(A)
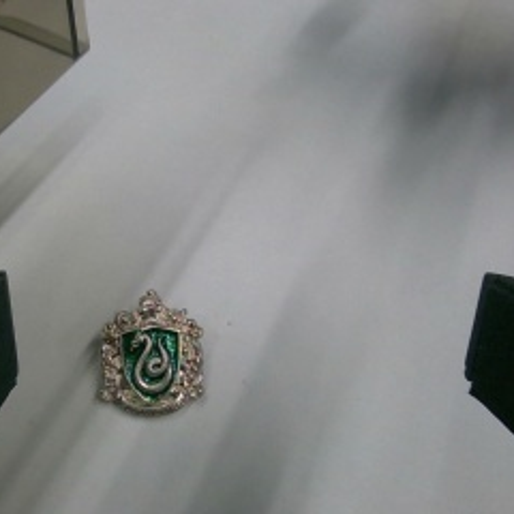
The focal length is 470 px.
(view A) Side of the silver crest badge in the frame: left.
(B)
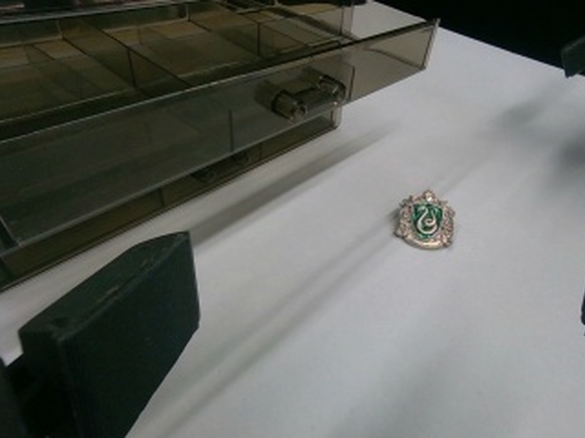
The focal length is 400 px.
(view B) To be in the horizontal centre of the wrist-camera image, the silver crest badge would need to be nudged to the left.
